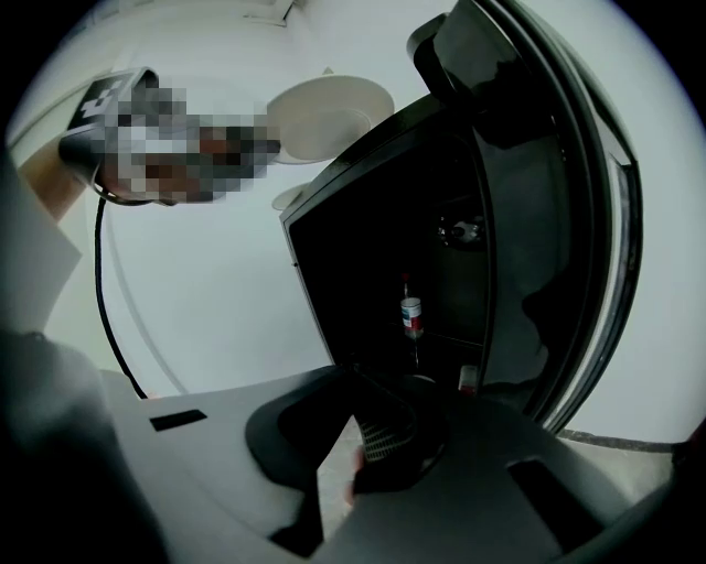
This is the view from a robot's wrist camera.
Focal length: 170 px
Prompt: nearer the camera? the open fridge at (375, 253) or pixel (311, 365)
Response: The open fridge at (375, 253).

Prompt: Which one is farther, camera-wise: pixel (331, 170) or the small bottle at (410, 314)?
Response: The small bottle at (410, 314).

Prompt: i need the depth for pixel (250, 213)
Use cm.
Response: About 51.7 cm.

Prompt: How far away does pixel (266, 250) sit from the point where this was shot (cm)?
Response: About 56.3 cm.

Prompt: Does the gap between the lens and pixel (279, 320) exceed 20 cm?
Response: Yes.

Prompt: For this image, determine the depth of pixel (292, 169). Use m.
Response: About 0.583 m.

